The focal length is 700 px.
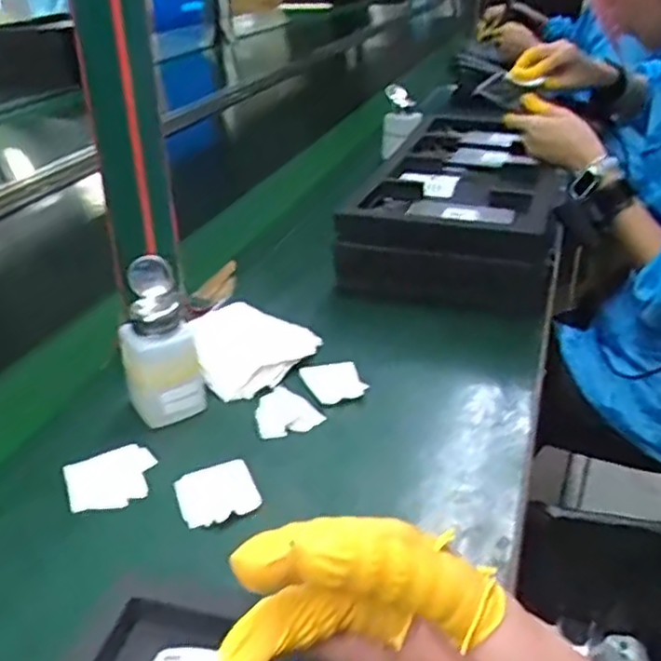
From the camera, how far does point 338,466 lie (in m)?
0.551

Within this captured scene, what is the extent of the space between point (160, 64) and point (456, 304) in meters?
2.017

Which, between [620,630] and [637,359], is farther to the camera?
[637,359]

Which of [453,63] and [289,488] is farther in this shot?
[453,63]

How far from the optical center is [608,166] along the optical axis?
0.789 meters

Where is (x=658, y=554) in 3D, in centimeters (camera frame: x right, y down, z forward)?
(31.5, 21.5, 67.6)

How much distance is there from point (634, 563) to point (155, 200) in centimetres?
57.0

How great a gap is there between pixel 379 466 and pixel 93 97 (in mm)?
373

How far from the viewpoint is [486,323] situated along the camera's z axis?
74.3 cm

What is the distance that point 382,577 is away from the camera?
184 millimetres

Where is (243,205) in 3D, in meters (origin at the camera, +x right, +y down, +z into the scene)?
(-0.168, -0.242, 1.357)

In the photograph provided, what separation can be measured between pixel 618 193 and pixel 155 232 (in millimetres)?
534

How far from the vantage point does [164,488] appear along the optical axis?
51.9cm

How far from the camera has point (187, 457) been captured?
54.8cm

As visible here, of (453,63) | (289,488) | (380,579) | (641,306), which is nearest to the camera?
(380,579)

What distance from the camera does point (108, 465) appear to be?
0.539 metres

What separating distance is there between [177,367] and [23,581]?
0.193m

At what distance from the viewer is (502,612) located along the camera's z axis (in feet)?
0.634

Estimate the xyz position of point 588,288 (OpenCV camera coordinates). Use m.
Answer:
(0.366, -0.060, 0.997)

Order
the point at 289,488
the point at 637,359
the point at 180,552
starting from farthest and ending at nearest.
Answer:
the point at 637,359, the point at 289,488, the point at 180,552

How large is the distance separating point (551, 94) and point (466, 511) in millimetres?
717

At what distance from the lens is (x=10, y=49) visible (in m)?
1.854

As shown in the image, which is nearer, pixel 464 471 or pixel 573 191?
pixel 464 471
